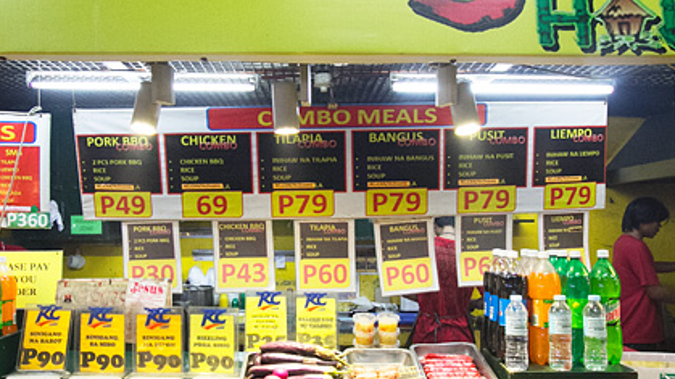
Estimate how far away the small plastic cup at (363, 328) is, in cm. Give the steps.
Edges: (364, 312), (364, 347)
True size: about 21.6 cm
Size in pixels = 347 - 312 = 35 px
Focal length: about 560 px
Depth = focal length * true size / size in pixels = 560 * 21.6 / 35 = 345.6 cm
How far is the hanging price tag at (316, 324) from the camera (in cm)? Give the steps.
Edges: (323, 292), (323, 347)
True size: about 32.9 cm
Size in pixels = 347 - 292 = 55 px
Depth = focal length * true size / size in pixels = 560 * 32.9 / 55 = 335.0 cm
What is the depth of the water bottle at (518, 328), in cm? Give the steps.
Edges: (516, 294), (516, 372)
True size: about 38.6 cm
Size in pixels = 372 - 294 = 78 px
Depth = focal length * true size / size in pixels = 560 * 38.6 / 78 = 277.1 cm
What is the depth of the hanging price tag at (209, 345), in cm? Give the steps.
Edges: (212, 307), (212, 373)
True size: about 37.3 cm
Size in pixels = 373 - 307 = 66 px
Depth = focal length * true size / size in pixels = 560 * 37.3 / 66 = 316.5 cm
